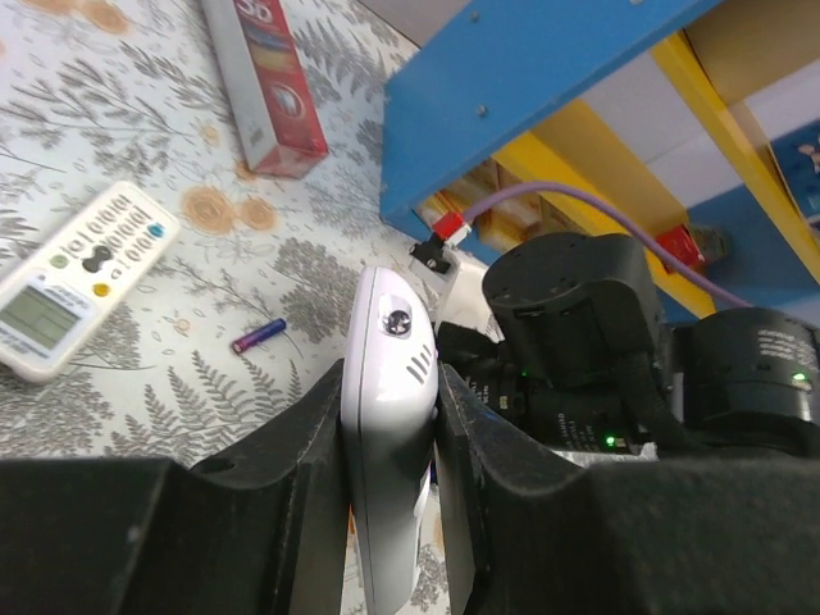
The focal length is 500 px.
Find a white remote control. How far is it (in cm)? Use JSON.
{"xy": [69, 285], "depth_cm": 27.1}
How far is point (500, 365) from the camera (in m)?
0.29
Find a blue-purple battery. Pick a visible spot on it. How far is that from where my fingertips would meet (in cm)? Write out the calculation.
Where the fingertips would meet: at (395, 373), depth ≈ 14.9 cm
Blue-purple battery: at (254, 338), depth ≈ 35.3 cm
Forward = object depth − fingertip depth = 35.3 − 14.9 = 20.4 cm
Right of the fingertips ≈ -10.1 cm
Down from the fingertips ≈ 0.1 cm
Straight-line distance = √(forward² + right² + down²) = √(20.4² + (-10.1)² + 0.1²) = 22.8 cm
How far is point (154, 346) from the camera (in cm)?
31.3
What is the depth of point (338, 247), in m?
0.45
